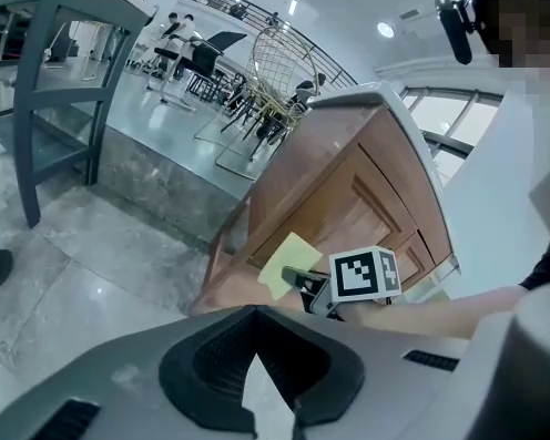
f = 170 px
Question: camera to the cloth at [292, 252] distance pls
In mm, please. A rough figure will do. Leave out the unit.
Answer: 321

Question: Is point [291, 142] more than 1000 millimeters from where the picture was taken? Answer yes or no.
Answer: no

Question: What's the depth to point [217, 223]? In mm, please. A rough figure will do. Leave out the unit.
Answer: 728

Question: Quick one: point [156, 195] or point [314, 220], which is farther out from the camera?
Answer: point [156, 195]

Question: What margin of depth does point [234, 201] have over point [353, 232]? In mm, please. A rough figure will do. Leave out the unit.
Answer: 348

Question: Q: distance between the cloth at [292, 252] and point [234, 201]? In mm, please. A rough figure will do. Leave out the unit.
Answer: 438

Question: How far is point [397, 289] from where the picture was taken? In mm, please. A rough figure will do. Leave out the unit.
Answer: 185

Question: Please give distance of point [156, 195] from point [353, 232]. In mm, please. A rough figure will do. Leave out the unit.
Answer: 745

